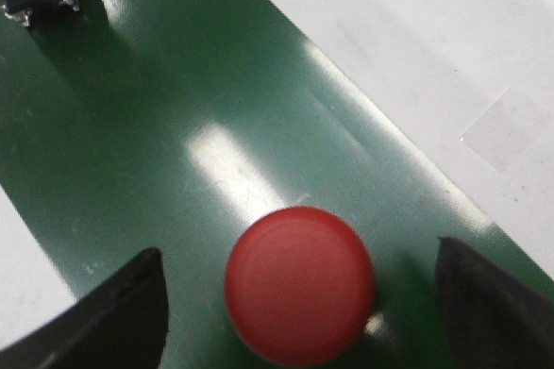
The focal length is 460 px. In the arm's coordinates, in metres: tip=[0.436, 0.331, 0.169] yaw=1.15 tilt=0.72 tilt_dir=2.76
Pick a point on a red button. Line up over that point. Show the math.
Red button: at (300, 278)
Going straight down, the gripper lands at: (309, 283)
Offset right in the picture: about -0.002 m
Offset up in the picture: about 0.001 m
Picture right, in the arm's axes = (cos(yaw), sin(yaw)) = (cos(1.15), sin(1.15)) = (0.408, 0.913)
Picture up, in the arm's axes = (-sin(yaw), cos(yaw)) = (-0.913, 0.408)
Move = offset right * picture right + offset up * picture up = -0.002 * (0.408, 0.913) + 0.001 * (-0.913, 0.408) = (-0.002, -0.001) m
New position = tip + move = (0.436, 0.331) + (-0.002, -0.001) = (0.434, 0.330) m
Length of the move = sqrt((-0.002)^2 + (-0.001)^2) = 0.002 m
Lined up before the move (within 0.02 m)? 0.002 < 0.02, so yes
